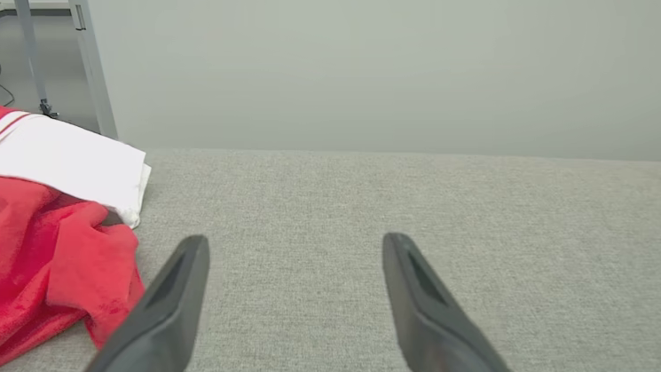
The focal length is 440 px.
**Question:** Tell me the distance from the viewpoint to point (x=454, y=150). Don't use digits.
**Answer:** sixty-seven centimetres

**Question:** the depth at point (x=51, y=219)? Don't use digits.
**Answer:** twenty-four centimetres

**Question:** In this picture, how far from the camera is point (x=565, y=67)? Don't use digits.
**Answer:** sixty-one centimetres

